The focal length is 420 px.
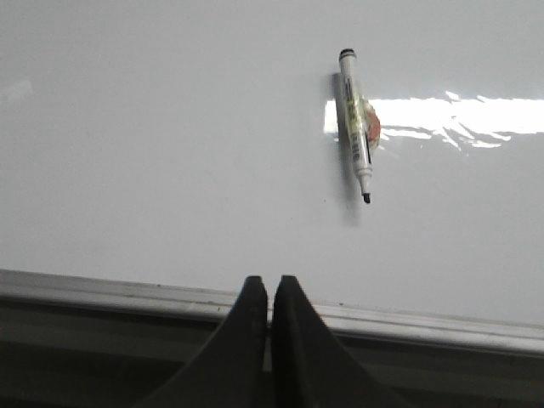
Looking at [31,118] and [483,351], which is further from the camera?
[31,118]

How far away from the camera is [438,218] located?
0.34 metres

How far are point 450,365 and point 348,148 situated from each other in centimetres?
18.6

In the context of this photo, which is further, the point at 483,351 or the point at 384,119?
the point at 384,119

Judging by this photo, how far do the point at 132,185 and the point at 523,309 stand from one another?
1.042 ft

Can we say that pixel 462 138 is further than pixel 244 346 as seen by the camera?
Yes

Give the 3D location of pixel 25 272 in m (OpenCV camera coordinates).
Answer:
(-0.188, 0.065, 0.323)

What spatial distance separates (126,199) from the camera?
34.4 centimetres

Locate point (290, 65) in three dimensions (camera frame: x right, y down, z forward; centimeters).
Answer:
(1.6, -11.2, 38.7)

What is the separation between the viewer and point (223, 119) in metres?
0.37

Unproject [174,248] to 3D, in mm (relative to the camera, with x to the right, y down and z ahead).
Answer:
(-77, 49, 330)

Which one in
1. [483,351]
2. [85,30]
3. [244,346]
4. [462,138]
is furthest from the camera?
[85,30]

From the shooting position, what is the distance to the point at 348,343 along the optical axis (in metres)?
0.31

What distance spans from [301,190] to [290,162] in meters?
0.03

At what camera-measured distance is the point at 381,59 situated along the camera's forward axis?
0.39 meters

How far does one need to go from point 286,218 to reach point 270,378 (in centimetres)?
23.6

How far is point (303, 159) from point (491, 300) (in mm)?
179

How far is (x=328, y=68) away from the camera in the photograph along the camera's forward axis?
0.39 m

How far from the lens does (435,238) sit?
332 millimetres

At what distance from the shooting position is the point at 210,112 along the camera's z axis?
0.37 meters

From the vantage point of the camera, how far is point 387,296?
317 mm

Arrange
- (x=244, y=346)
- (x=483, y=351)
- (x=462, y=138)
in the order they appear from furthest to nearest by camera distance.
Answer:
(x=462, y=138) > (x=483, y=351) > (x=244, y=346)

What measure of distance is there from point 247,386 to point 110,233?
0.30 meters

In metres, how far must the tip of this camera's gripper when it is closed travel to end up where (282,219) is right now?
0.22

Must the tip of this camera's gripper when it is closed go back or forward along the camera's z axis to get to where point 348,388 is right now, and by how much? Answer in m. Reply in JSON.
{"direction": "back", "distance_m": 0.051}

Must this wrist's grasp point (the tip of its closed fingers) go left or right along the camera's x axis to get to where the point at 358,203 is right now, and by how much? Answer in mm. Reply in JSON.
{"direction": "right", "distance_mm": 70}

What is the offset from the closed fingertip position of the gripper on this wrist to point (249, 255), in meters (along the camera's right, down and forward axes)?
(-0.018, 0.021, 0.212)
